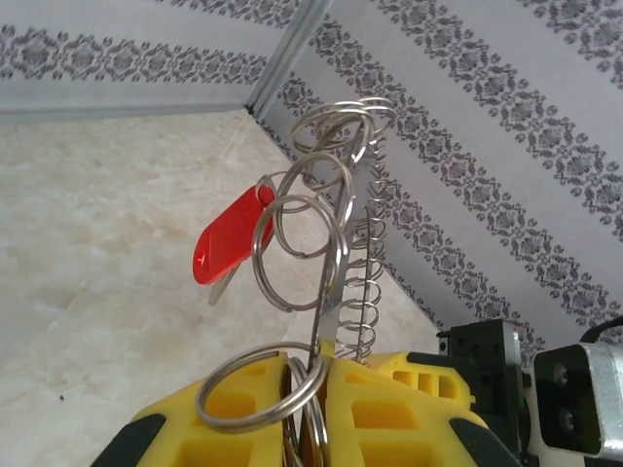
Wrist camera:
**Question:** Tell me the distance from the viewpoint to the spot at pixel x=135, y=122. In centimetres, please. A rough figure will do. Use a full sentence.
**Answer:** In this image, the depth of the spot at pixel x=135, y=122 is roughly 61 cm.

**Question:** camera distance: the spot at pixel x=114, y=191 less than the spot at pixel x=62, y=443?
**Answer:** nope

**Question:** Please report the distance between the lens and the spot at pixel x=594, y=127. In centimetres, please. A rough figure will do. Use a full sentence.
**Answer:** From the viewpoint of this photo, the spot at pixel x=594, y=127 is 56 cm away.

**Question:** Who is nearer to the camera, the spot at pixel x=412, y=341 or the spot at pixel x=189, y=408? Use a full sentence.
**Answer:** Between the spot at pixel x=412, y=341 and the spot at pixel x=189, y=408, the lens is nearest to the spot at pixel x=189, y=408.

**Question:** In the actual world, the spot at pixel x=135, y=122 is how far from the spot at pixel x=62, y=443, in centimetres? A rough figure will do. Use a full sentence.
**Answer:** The vector from the spot at pixel x=135, y=122 to the spot at pixel x=62, y=443 has a length of 47 cm.

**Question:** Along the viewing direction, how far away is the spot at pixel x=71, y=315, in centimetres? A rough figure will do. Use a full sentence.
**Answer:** The camera sees the spot at pixel x=71, y=315 at a depth of 38 cm.

